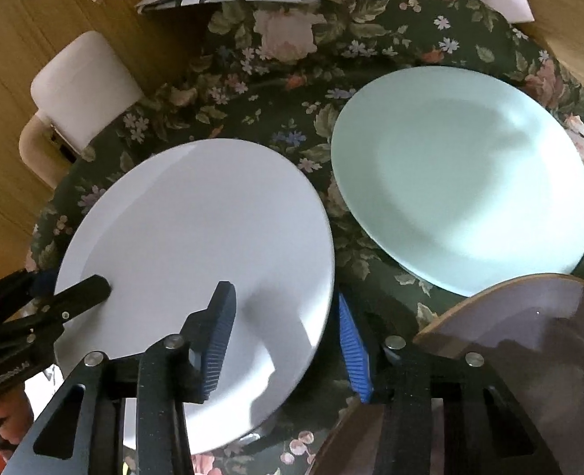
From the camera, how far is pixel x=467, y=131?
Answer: Around 15.6 centimeters.
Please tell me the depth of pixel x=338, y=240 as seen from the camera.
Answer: Around 14.2 centimeters.
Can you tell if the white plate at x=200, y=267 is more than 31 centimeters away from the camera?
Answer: Nope.
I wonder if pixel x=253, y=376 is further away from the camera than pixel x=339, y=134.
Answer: Nope.
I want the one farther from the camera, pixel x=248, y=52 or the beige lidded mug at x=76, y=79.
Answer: Pixel x=248, y=52.
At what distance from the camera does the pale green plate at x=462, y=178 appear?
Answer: Around 14.2 centimeters.
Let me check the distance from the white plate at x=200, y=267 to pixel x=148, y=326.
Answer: Around 4.8 centimeters.
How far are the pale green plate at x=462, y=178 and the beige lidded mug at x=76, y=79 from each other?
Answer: Around 27.3 centimeters.
